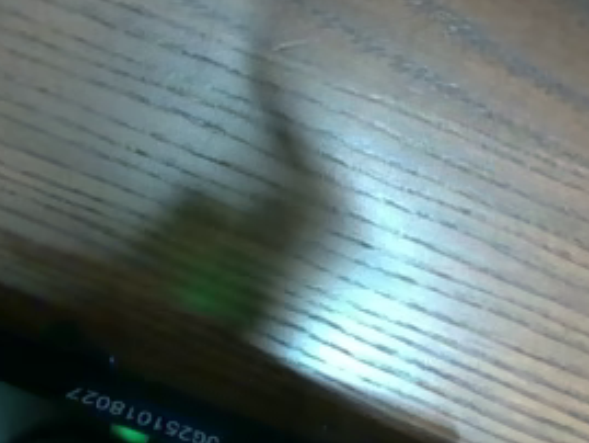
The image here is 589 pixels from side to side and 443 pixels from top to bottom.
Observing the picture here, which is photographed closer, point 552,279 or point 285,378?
point 552,279

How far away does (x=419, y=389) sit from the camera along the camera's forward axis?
21.4 centimetres

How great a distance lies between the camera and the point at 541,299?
0.200 metres

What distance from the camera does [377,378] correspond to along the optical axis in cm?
21.4

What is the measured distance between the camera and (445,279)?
200 mm

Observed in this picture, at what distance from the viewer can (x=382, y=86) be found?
18.2cm

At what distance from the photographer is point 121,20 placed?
0.599 feet

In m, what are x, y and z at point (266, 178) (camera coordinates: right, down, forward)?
(-0.008, -0.012, 0.195)

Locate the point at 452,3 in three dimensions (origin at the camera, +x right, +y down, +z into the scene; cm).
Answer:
(3.8, -5.3, 17.3)

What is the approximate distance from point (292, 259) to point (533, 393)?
82 mm

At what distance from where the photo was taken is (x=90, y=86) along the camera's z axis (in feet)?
0.624

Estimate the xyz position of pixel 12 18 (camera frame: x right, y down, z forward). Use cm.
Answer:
(-7.4, -5.3, 18.5)

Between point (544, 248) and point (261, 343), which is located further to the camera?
point (261, 343)

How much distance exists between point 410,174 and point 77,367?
4.49 inches

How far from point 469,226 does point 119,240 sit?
9.9 centimetres

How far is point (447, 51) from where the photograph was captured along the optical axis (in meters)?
0.177

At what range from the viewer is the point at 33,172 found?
201mm

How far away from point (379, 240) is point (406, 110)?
0.121 feet

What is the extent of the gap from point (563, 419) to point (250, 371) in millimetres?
95

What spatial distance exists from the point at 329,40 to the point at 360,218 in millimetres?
49
